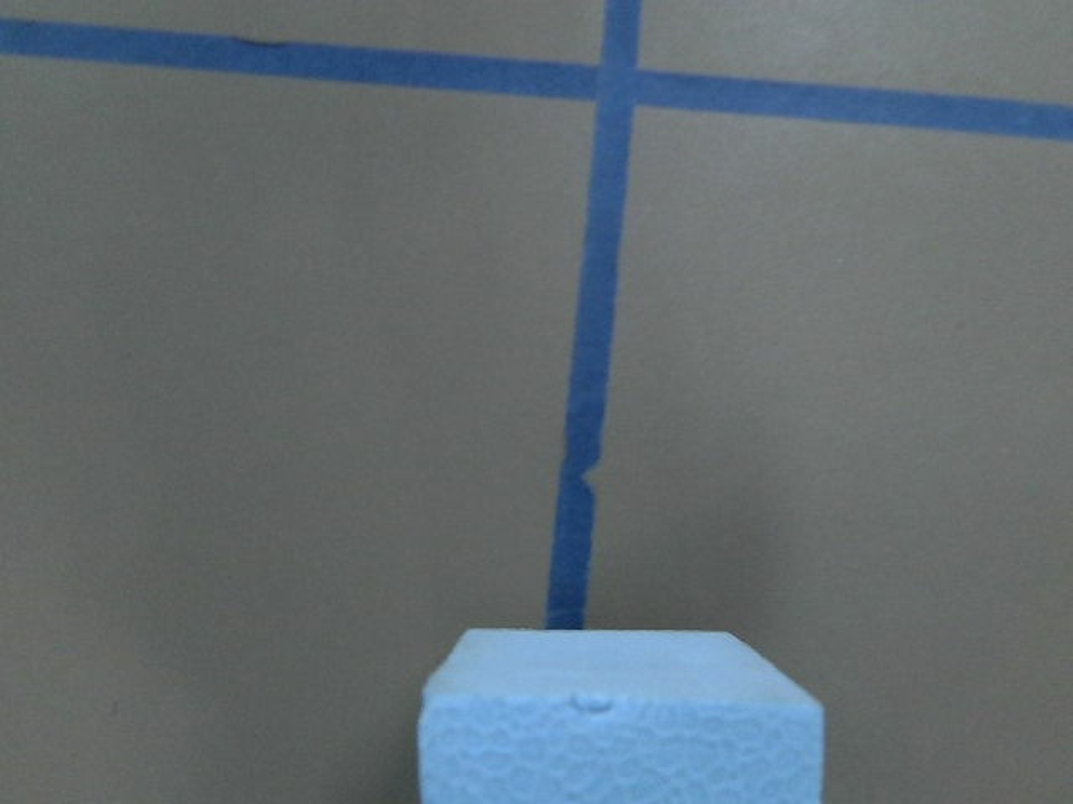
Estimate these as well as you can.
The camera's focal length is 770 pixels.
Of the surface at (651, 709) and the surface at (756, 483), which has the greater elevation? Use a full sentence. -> The one that's higher is the surface at (651, 709).
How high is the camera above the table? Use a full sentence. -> The lens's height over the table is 7.8 inches.
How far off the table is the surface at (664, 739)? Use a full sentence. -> The surface at (664, 739) is 3.0 inches above the table.
